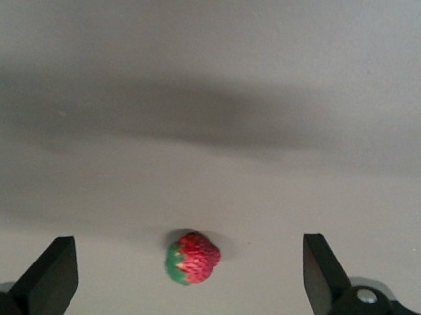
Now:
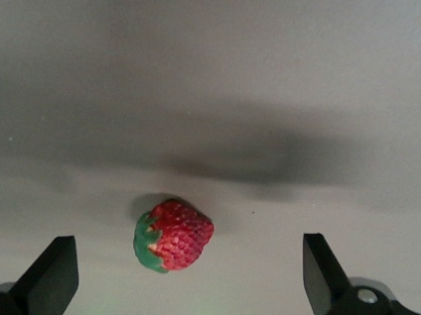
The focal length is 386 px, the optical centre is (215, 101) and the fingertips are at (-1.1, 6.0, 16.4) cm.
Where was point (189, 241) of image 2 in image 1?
[205, 262]
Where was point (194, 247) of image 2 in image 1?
[208, 266]
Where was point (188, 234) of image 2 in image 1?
[204, 257]
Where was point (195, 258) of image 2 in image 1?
[208, 274]
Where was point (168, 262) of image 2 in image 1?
[190, 276]
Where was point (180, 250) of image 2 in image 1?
[198, 268]
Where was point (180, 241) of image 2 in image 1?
[199, 261]
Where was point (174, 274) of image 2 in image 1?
[194, 286]
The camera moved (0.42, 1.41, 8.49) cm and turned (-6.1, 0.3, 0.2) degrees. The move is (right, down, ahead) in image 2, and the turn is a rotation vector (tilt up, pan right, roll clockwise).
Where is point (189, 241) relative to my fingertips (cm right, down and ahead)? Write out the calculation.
In image 1: (205, 262)
Lens distortion: small
Corrected for the turn = (205, 262) rotated by (6.1, -0.3, -0.2) degrees = (204, 216)
Disparity in y = 216 − 241 = -25 px
Pixels from centre = 216 − 101 = 115 px
Depth = (focal length × move down − pixels from centre × move ahead) ÷ disparity = (386 × 1.41 − 115 × 8.49) ÷ (-25) = (544.26 − 976.35) ÷ (-25) = -432.09 ÷ (-25) = 17.3 cm
Right of the camera = (x − centre x) × depth ÷ focal length = (189 − 215) × 17.3 ÷ 386 = -1.2 cm
Down from the camera = (y − centre y) × depth ÷ focal length = (241 − 101) × 17.3 ÷ 386 = 6.3 cm
From the fingertips = (right, down, depth) − fingertips = (-1.2, 6.3, 17.3) − (-1.1, 6.0, 16.4) = (-0.1, 0.3, 0.9) cm
If I closed now, would that point be between the fingertips? maybe
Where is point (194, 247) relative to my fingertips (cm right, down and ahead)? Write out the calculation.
In image 1: (208, 266)
Lens distortion: small, but there's too little parallax to triangulate reliably
Estimated depth ≈ 18.1 cm
Right of the camera = (x − centre x) × depth ÷ focal length = (194 − 215) × 18.1 ÷ 386 = -1.0 cm
Down from the camera = (y − centre y) × depth ÷ focal length = (247 − 101) × 18.1 ÷ 386 = 6.8 cm
From the fingertips = (right, down, depth) − fingertips = (-1.0, 6.8, 18.1) − (-1.1, 6.0, 16.4) = (0.1, 0.8, 1.7) cm
If I closed now, would that point be between the fingertips? no
